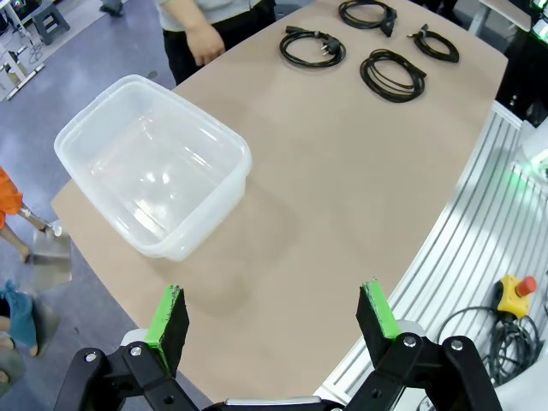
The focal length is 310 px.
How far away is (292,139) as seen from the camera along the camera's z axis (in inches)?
22.21

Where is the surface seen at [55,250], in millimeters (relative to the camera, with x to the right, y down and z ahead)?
(-1223, 220, 1434)

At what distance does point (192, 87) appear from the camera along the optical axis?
0.637m

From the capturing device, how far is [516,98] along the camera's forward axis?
1482 mm

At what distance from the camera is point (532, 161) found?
680 mm

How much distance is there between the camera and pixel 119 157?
0.550m

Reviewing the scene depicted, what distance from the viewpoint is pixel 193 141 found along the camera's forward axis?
1.709 ft

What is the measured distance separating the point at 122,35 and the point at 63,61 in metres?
0.634

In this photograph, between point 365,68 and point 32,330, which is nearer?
point 365,68

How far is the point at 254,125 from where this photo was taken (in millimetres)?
581

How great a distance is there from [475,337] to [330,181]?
0.468 meters

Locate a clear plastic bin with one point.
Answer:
[155,165]

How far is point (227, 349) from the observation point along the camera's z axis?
414 mm

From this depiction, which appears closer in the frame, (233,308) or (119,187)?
(233,308)

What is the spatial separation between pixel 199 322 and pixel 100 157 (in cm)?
37.5

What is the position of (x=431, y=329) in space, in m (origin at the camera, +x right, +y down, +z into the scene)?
(0.326, 0.241, 0.546)

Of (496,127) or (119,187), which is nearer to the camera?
(119,187)

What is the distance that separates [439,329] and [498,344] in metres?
0.153
